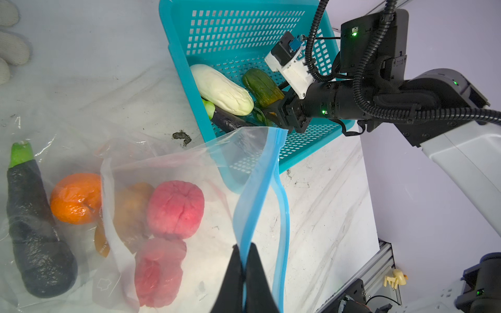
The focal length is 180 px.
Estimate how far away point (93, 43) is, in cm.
25.7
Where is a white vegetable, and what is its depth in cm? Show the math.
Location: (218, 89)
Edge pixels: (212, 102), (227, 78)
Apparent size = sqrt((227 - 212)^2 + (102 - 78)^2) = 28 px
True size ≈ 4.6 cm
Depth = focal length * true size / apparent size = 180 * 4.6 / 28 = 29.6 cm
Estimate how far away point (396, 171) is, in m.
0.582
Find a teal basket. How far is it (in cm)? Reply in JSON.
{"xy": [223, 34], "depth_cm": 30.8}
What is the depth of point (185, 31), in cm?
26.2
